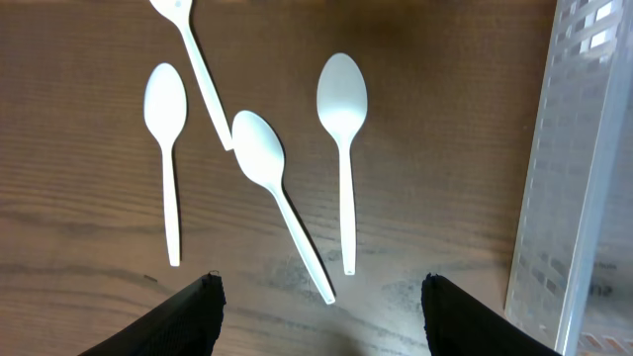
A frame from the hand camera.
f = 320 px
Answer true or false: the utensil @ (341, 90) is to the left of the white plastic spoon @ (165, 97).
=> false
If the goal is to get the white plastic spoon @ (165, 97) nearer the photo's vertical midline, should I tap its left or right side?
=> left
